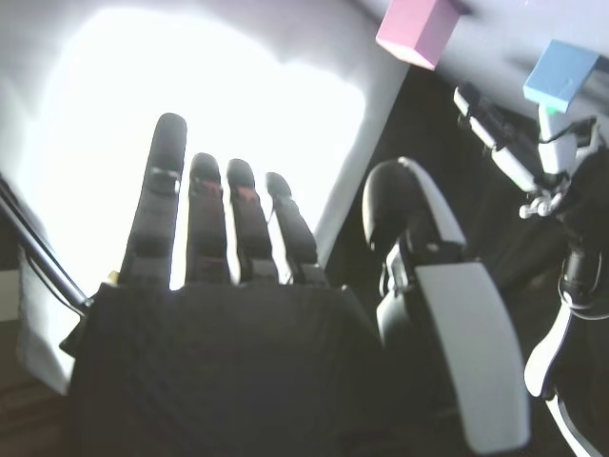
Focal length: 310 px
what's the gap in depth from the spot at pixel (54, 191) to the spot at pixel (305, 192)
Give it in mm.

366mm

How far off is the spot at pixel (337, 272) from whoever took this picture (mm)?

1013mm

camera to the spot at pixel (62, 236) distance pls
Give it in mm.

417mm

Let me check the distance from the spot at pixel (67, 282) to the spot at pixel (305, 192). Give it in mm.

508mm

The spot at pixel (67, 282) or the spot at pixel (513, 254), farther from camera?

The spot at pixel (513, 254)

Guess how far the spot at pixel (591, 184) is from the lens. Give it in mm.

707mm

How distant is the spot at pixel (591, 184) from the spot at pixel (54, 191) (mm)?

1087mm

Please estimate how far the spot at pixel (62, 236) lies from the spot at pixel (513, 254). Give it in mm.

1035mm

